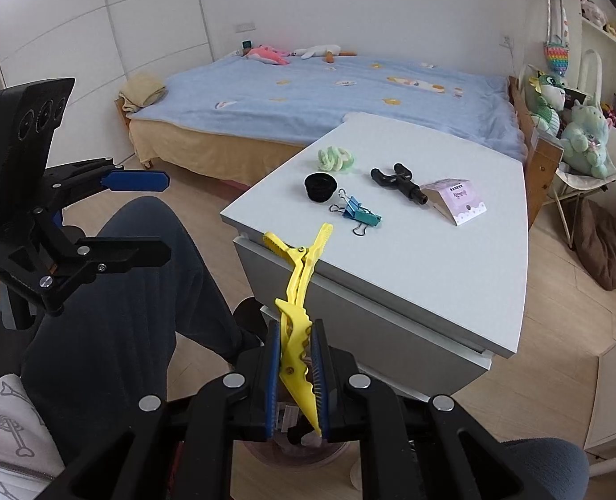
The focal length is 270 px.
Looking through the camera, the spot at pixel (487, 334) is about 7 inches away.
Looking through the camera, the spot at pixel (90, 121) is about 53 inches away.
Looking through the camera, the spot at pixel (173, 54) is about 65 inches away.
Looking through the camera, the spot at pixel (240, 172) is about 37 inches away.
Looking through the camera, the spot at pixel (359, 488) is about 16 inches away.
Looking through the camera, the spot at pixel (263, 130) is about 29 inches away.
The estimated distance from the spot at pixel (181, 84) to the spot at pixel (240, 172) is 34 inches.
